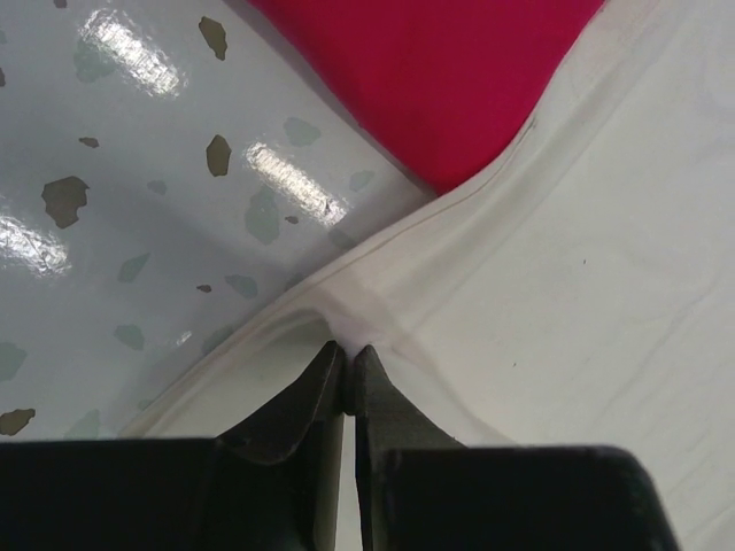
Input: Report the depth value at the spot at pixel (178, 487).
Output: 3 centimeters or so.
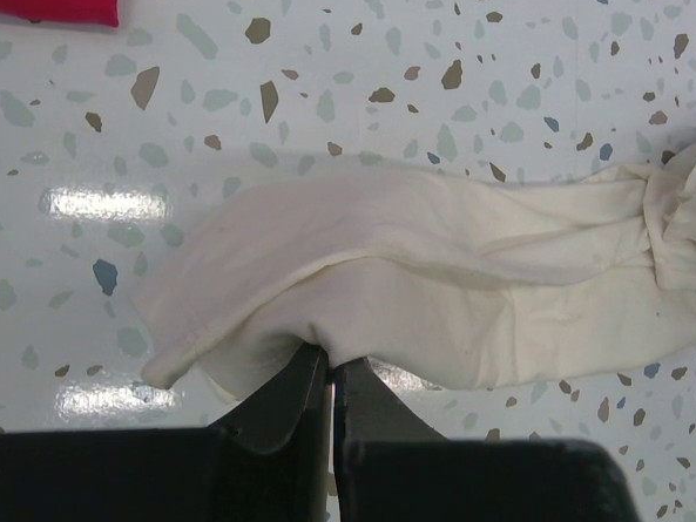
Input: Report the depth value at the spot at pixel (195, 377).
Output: 29 centimeters or so.
